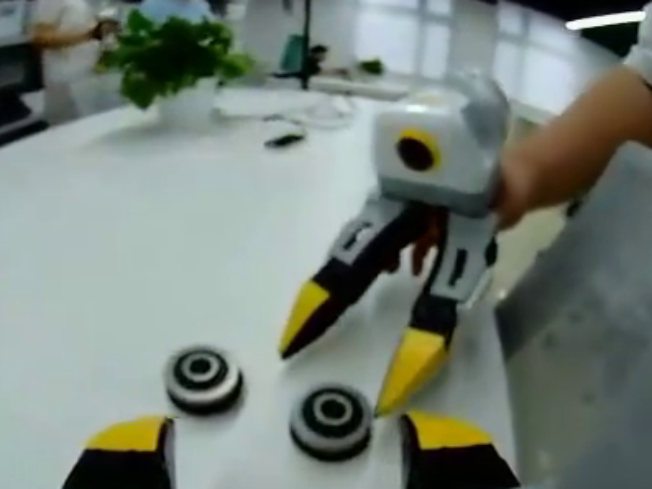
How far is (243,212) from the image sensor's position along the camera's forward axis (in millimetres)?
388

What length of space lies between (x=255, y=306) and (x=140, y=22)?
0.769 metres

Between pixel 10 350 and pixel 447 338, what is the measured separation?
288 millimetres

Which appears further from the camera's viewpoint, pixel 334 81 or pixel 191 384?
pixel 334 81

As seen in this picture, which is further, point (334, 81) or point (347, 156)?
point (334, 81)

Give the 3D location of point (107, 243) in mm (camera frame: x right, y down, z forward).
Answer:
(-217, -2, 301)

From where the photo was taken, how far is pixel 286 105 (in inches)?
46.88

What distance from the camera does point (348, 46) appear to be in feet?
15.153

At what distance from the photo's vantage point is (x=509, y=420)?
18.1cm

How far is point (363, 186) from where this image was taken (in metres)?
0.506

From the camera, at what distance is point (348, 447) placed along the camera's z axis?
0.148 m

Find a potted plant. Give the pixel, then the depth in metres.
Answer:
(171,53), 0.628 metres

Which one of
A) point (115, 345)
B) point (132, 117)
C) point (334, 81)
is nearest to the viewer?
point (115, 345)

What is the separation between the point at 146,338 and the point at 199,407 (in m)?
0.076

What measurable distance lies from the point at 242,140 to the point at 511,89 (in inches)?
203.61

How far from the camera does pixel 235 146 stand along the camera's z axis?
64.2 cm

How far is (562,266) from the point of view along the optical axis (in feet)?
0.786

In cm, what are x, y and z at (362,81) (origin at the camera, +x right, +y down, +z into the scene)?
(48.9, -200.4, 396.1)
